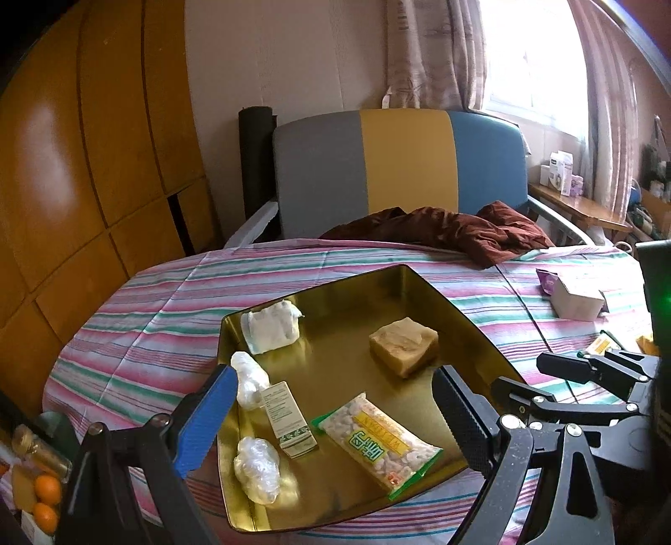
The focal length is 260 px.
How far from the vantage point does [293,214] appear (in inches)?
41.51

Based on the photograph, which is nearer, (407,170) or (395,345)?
(395,345)

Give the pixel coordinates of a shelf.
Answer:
[587,206]

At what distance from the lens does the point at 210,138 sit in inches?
44.51

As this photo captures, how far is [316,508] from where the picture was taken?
168 mm

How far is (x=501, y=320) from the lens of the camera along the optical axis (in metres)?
0.321

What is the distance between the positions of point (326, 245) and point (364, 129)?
0.646 m

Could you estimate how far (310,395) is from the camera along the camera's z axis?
0.895 feet

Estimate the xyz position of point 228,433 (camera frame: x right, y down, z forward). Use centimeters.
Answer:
(-10.1, 13.6, 20.6)

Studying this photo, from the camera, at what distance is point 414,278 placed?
0.351 metres

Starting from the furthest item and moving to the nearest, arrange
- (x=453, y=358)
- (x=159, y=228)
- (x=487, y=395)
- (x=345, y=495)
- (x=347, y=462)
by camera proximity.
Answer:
(x=159, y=228)
(x=453, y=358)
(x=487, y=395)
(x=347, y=462)
(x=345, y=495)

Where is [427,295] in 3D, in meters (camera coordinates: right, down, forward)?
(0.126, 0.003, 0.331)

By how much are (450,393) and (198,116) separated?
1614mm

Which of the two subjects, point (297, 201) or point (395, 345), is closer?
point (395, 345)

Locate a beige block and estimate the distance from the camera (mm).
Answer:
(404, 345), 273 mm

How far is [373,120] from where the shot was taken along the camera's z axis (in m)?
0.866

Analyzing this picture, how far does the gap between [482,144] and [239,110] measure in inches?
46.93

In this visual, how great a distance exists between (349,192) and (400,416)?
915 millimetres

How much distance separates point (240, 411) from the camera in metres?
0.260

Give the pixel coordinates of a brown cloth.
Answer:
(453,231)

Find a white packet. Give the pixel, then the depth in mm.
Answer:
(273,327), 318 mm

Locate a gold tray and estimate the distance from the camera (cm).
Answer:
(357, 302), 38.5 cm

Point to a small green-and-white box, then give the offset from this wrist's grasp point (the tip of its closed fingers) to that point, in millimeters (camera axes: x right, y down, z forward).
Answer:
[289, 419], offset (-40, 81, 83)
